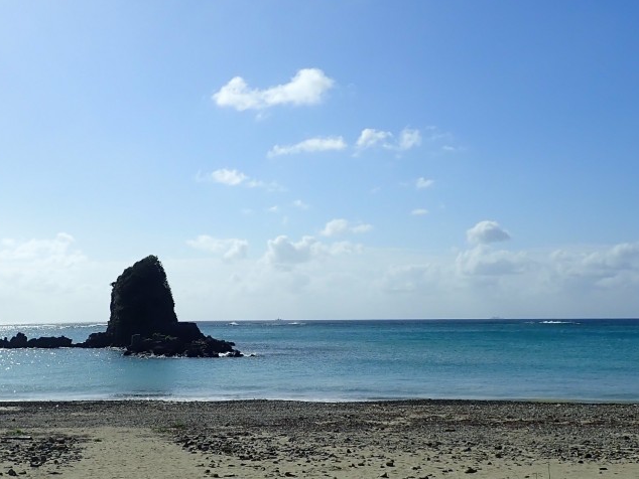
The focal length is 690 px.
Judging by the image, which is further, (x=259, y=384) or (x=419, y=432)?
(x=259, y=384)

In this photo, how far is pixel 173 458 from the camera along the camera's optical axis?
1770 centimetres

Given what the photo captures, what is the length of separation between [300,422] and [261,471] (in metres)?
10.7

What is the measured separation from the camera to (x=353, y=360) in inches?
2805

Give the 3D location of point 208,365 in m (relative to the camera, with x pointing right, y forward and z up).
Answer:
(-11.15, 67.29, -12.74)

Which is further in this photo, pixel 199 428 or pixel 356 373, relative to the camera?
pixel 356 373

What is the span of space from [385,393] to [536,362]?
27.5m

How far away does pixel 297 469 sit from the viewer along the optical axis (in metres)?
16.0

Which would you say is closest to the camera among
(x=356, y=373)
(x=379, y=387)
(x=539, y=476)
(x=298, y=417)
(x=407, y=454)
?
(x=539, y=476)

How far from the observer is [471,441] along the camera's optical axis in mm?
21160

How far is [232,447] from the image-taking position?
19425 mm

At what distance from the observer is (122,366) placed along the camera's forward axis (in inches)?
2650

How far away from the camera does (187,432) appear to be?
23222mm

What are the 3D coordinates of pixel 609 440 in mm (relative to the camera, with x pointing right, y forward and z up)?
(9002, 21659, -6325)

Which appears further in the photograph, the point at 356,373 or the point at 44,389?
the point at 356,373

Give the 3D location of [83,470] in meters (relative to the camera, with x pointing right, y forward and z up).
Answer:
(-5.69, 15.82, -5.58)

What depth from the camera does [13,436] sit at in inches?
869

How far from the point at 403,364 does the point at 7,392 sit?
34812 mm

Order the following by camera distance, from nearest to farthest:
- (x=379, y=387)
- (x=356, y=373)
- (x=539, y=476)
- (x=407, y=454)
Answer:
(x=539, y=476) → (x=407, y=454) → (x=379, y=387) → (x=356, y=373)

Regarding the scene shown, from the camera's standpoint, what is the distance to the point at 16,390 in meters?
44.9

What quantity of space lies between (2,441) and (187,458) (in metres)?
7.25

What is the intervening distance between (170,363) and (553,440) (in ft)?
183

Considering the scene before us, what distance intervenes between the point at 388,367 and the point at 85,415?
35.2 meters
